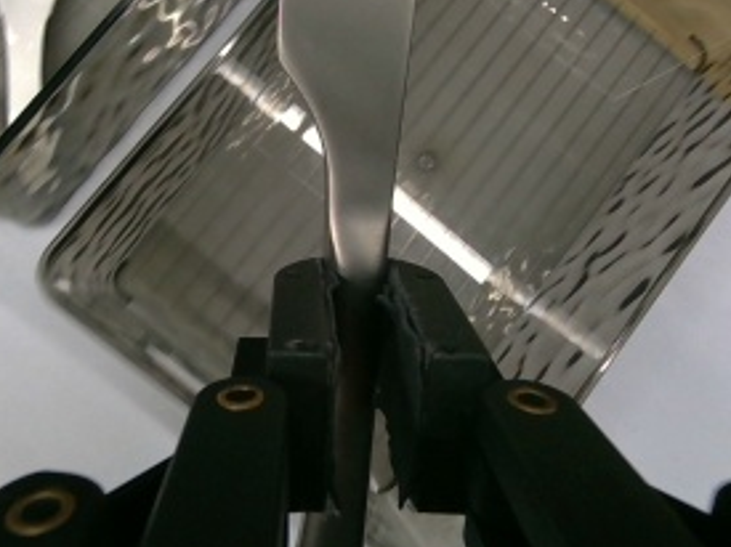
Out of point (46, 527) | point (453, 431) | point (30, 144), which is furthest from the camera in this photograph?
point (30, 144)

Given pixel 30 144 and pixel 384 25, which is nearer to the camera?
pixel 384 25

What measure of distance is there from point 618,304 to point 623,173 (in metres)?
0.092

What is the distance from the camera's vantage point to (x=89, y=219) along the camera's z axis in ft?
0.522

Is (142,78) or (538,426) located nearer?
(538,426)

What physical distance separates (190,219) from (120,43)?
79 mm

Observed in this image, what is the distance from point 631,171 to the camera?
26.9 cm

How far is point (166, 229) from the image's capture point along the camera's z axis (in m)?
0.234

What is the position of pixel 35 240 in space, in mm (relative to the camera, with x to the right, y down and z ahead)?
(-136, -14, 223)

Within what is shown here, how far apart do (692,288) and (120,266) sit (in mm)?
251

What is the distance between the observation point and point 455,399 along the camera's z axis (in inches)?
2.87

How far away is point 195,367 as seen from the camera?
0.235 metres

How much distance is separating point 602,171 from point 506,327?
0.083 meters

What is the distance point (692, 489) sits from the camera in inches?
10.74

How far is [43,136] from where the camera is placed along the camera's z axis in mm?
169

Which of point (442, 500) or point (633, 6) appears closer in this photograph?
point (442, 500)

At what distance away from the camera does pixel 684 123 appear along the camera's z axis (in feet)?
0.848

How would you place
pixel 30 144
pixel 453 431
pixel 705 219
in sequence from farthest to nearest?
1. pixel 705 219
2. pixel 30 144
3. pixel 453 431

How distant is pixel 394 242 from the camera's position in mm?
251

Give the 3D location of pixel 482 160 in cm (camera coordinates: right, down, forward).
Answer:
(5.0, -4.9, 26.0)

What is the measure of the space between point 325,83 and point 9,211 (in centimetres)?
15.6

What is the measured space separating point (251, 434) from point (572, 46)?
10.30 inches

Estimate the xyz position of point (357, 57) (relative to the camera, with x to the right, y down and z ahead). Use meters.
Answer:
(-0.001, -0.032, 0.084)
